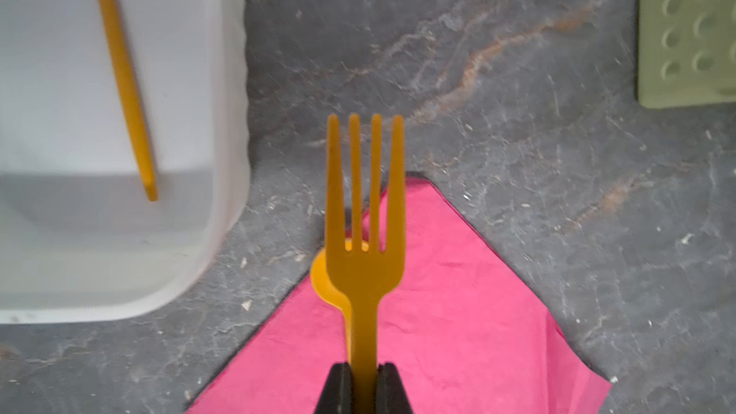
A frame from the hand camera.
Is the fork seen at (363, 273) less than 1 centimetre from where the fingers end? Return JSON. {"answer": false}
